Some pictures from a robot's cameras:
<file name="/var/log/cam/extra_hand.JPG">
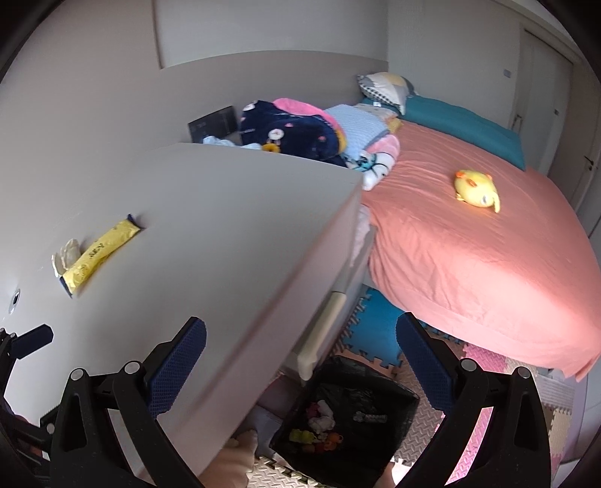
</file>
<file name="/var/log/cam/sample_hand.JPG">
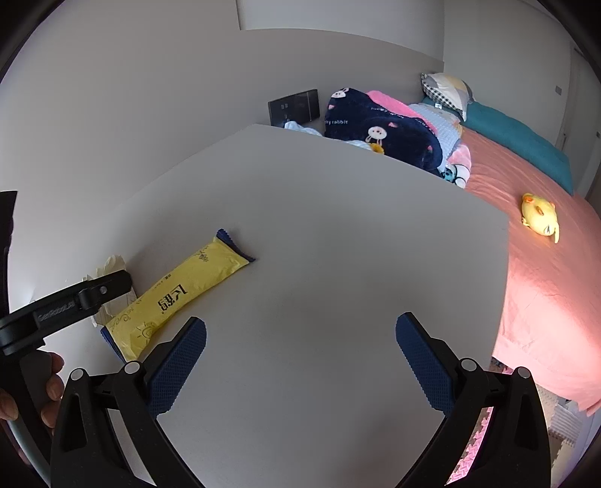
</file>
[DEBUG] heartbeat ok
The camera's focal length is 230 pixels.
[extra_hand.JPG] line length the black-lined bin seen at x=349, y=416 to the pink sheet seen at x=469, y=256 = 68 centimetres
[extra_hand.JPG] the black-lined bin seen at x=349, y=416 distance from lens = 65 centimetres
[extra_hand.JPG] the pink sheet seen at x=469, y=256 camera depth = 58 centimetres
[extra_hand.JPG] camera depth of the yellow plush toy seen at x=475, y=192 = 67 centimetres
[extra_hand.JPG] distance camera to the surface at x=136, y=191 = 35 centimetres
